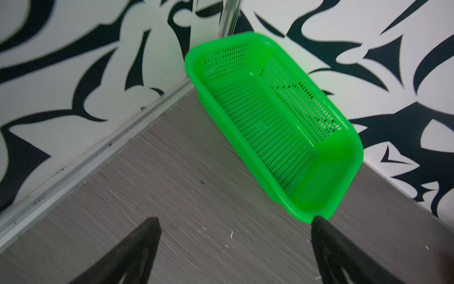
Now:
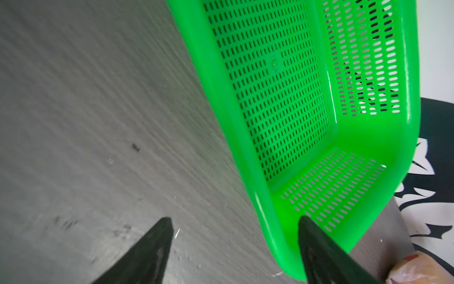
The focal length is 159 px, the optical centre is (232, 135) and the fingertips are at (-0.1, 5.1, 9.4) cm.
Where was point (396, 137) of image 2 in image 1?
[347, 141]
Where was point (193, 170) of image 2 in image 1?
[233, 191]
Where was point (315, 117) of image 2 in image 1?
[297, 148]
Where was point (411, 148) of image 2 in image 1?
[357, 145]
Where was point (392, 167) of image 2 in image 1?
[352, 159]
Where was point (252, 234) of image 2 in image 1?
[283, 236]
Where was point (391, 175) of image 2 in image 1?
[352, 164]
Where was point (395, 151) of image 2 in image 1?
[350, 149]
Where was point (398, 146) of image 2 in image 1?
[350, 146]
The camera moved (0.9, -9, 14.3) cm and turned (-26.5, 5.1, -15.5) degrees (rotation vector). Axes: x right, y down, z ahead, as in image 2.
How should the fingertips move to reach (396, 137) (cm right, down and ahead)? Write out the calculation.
In image 1: (347, 141)
Lens distortion: small
Corrected for the turn = (347, 141) rotated by (26.5, -5.1, 15.5) degrees = (336, 96)
Parallax in x = 336 - 396 = -60 px
Pixels from centre = 336 - 232 = 104 px
Depth = (focal length * move right - pixels from centre * move ahead) / parallax = (159 * 0.9 - 104 * 14.3) / (-60) = (143.1 - 1487.2) / (-60) = -1344.1 / (-60) = 22.4 cm
Right of the camera = (x - centre x) * depth / focal length = (396 - 232) * 22.4 / 159 = 23.1 cm
Down from the camera = (y - centre y) * depth / focal length = (137 - 135) * 22.4 / 159 = 0.3 cm
Offset = (right, down, depth) - fingertips = (23.1, 0.3, 22.4) - (-0.1, 5.1, 9.4) = (23.2, -4.8, 13.0) cm
Would the fingertips close on that exact spot? no
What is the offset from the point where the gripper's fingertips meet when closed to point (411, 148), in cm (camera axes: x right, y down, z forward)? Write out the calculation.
In image 1: (357, 145)
Lens distortion: small
Corrected for the turn = (357, 145) rotated by (26.5, -5.1, 15.5) degrees = (342, 103)
Parallax in x = 342 - 411 = -69 px
Pixels from centre = 342 - 232 = 110 px
Depth = (focal length * move right - pixels from centre * move ahead) / parallax = (159 * 0.9 - 110 * 14.3) / (-69) = (143.1 - 1573) / (-69) = -1429.9 / (-69) = 20.7 cm
Right of the camera = (x - centre x) * depth / focal length = (411 - 232) * 20.7 / 159 = 23.3 cm
Down from the camera = (y - centre y) * depth / focal length = (148 - 135) * 20.7 / 159 = 1.7 cm
Offset = (right, down, depth) - fingertips = (23.3, 1.7, 20.7) - (-0.1, 5.1, 9.4) = (23.4, -3.4, 11.3) cm
Would the fingertips close on that exact spot? no
